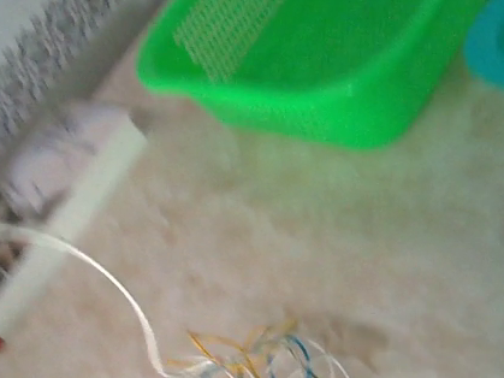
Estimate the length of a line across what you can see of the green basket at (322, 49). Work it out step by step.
Actual size: about 25.3 cm
Edges: (141, 53), (454, 53)
Size in pixels = 454 - 141 = 313 px
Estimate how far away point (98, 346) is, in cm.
40.7
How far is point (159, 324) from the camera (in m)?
0.381
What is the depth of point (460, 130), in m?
0.322
